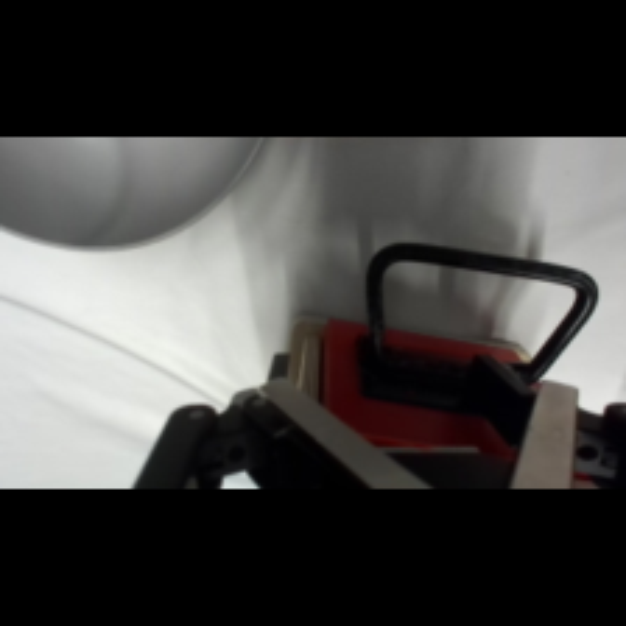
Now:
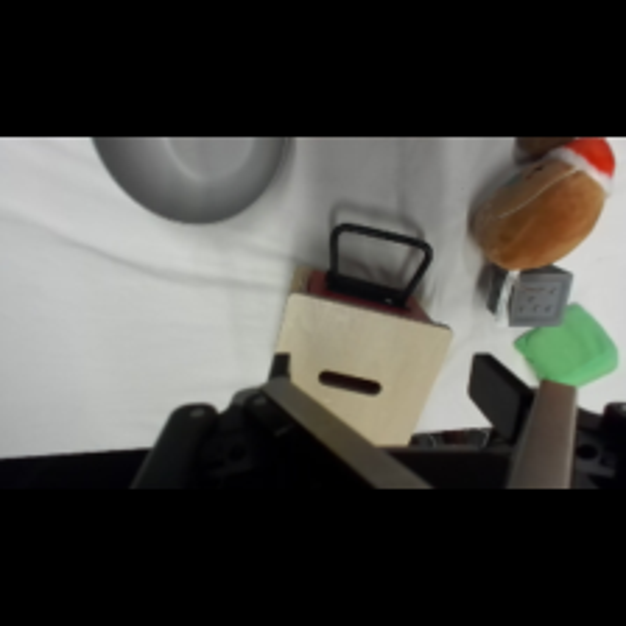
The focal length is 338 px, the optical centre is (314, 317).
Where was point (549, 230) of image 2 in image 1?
out of view
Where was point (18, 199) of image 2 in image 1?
out of view
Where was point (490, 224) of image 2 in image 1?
out of view
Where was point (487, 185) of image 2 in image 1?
out of view
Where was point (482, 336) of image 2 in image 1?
out of view
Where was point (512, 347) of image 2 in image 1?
out of view
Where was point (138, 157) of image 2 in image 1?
out of view
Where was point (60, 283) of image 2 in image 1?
out of view
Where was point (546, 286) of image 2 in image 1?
out of view
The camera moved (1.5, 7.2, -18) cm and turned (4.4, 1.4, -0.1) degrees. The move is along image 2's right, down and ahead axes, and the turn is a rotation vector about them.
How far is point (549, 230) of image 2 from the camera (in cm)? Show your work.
Match in image 1: out of view, so can't triangulate
Estimated depth ~ 28.6 cm
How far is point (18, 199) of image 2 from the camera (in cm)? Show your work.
Match in image 1: out of view, so can't triangulate
Estimated depth ~ 38.3 cm
